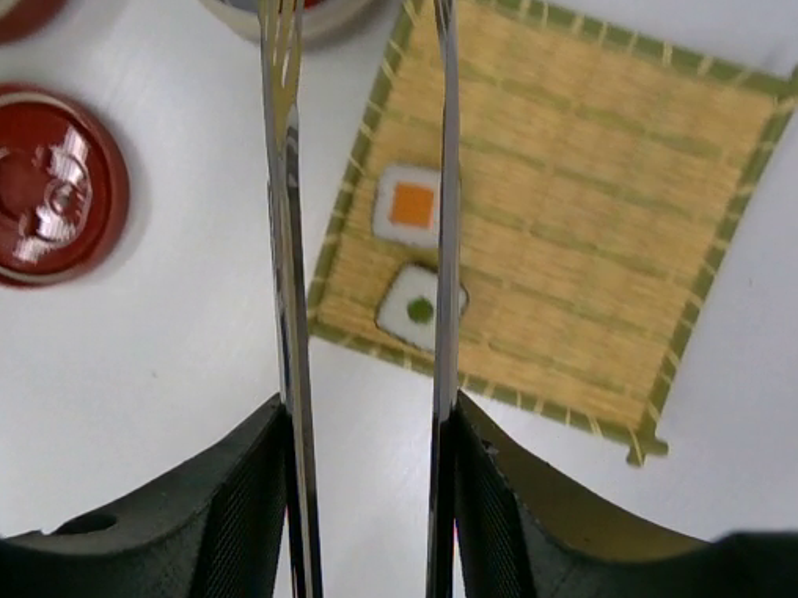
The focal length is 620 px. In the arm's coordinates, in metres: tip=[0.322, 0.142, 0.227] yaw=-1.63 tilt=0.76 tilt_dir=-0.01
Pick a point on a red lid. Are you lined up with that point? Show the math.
Red lid: at (25, 178)
Where the gripper would land if lowered straight down: (390, 314)
Gap right in the image ≈ -0.217 m
Gap up in the image ≈ 0.075 m
Image right, in the arm's axes = (cos(yaw), sin(yaw)) = (cos(-1.63), sin(-1.63)) = (-0.059, -0.998)
Image up, in the arm's axes = (-sin(yaw), cos(yaw)) = (0.998, -0.059)
Move = gap right × image right + gap up × image up = -0.217 × (-0.059, -0.998) + 0.075 × (0.998, -0.059) = (0.088, 0.212) m
Goal = tip + move = (0.322, 0.142) + (0.088, 0.212) = (0.410, 0.354) m
Length of the move = √(0.088² + 0.212²) = 0.230 m
Lined up (within 0.02 m)? 0.230 ≥ 0.02, so no
